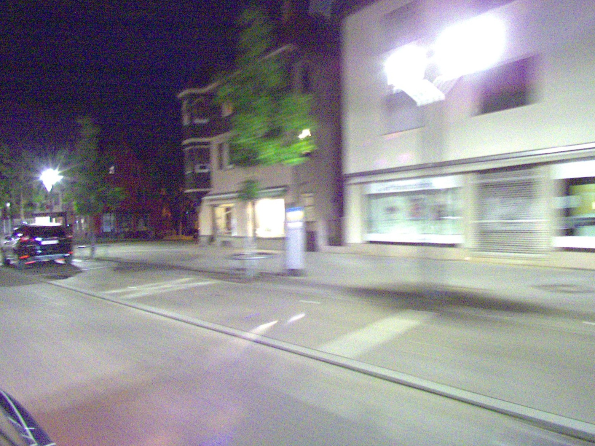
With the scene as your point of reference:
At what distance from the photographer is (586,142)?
8979 millimetres

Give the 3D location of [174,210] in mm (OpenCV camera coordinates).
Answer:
(-16114, -1624, 51099)

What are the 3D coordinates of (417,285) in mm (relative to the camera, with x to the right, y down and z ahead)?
(2567, 1292, 7993)

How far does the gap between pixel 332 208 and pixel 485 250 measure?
363 inches

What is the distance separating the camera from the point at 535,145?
9.95 meters

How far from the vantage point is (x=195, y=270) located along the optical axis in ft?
39.3

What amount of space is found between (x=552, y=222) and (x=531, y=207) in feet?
6.06

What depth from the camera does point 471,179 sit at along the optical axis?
37.4ft

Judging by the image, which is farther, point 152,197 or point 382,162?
point 152,197

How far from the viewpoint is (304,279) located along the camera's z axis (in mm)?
9512

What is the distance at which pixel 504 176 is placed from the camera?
1076 centimetres

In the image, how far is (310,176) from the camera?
18411 mm

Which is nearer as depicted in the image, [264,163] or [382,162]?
[264,163]

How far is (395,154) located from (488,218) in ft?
12.6

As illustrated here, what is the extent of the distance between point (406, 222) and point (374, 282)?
227 inches

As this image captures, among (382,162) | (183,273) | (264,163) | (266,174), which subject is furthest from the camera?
(266,174)

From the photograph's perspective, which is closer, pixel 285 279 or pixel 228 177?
pixel 285 279

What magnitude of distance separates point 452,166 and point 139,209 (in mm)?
44288

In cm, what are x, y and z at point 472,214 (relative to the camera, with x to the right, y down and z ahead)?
(541, -27, 1144)

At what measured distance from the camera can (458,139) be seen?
37.9 feet

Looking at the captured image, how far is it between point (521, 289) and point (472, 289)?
90 centimetres

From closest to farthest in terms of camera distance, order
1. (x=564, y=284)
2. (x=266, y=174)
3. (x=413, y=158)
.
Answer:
(x=564, y=284)
(x=413, y=158)
(x=266, y=174)

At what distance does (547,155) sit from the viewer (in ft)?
31.6
